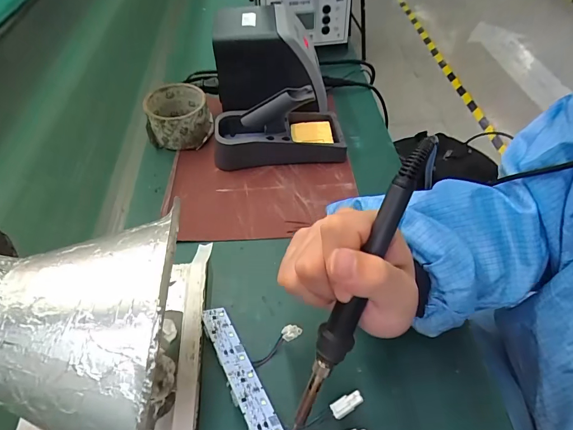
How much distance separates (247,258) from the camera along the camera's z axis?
38.5cm

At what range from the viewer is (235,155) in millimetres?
456

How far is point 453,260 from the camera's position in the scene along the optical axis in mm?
266

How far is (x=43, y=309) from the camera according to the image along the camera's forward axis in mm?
174

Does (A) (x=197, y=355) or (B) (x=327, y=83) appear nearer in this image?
(A) (x=197, y=355)

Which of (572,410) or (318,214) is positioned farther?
(318,214)

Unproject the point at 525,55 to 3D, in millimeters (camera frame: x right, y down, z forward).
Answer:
(1442, -965, 2231)

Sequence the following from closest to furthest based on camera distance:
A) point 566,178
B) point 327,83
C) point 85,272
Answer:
point 85,272, point 566,178, point 327,83

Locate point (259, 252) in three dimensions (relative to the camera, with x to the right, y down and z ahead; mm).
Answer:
(-29, 41, 390)

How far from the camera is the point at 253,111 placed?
1.465 feet

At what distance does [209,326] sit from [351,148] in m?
0.31

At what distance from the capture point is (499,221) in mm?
348

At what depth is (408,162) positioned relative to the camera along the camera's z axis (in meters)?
0.19

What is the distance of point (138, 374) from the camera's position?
0.517 ft

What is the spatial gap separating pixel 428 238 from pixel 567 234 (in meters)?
0.15

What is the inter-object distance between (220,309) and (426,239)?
19.2 centimetres

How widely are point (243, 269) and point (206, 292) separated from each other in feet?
0.15

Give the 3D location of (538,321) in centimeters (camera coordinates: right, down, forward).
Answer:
(23.6, 10.0, 34.8)

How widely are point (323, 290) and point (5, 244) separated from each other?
242mm

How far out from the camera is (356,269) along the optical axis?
190 mm

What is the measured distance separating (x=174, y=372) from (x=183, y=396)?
21 mm

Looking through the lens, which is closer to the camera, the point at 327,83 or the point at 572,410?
the point at 572,410

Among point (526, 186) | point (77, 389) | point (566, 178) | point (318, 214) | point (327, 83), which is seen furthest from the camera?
point (327, 83)
